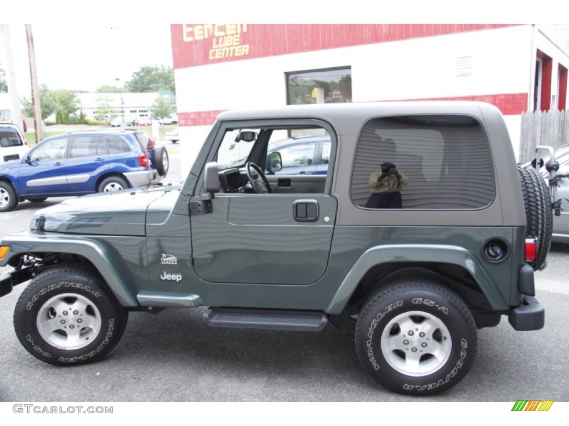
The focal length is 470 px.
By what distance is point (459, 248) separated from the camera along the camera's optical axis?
118 inches

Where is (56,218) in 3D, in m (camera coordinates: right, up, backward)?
(-1.78, -0.05, -3.69)

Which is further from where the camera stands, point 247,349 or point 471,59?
point 471,59

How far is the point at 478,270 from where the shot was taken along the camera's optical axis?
2.97 meters

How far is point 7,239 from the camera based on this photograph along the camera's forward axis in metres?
3.59

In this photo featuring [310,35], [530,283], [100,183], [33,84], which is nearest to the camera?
[530,283]

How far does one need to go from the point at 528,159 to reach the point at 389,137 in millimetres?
9277

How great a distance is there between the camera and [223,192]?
3451mm

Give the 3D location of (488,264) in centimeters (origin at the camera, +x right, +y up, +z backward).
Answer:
(130, -33, -302)

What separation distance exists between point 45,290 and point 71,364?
0.61 metres

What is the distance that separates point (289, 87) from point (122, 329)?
38.5 feet

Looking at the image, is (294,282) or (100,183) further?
(100,183)

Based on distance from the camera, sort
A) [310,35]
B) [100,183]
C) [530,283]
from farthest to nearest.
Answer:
[310,35] → [100,183] → [530,283]

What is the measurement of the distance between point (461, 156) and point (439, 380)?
1.46 metres

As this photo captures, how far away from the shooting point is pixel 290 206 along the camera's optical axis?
321cm

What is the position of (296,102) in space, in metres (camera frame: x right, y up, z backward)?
(0.36, 3.32, -14.23)

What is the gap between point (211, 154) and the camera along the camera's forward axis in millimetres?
3367

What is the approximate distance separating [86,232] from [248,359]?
5.18ft

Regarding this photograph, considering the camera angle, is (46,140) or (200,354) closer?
(200,354)

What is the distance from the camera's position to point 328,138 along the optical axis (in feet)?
19.2

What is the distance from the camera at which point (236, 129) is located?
3416mm

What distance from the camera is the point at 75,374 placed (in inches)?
138

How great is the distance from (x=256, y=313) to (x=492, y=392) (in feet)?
5.54
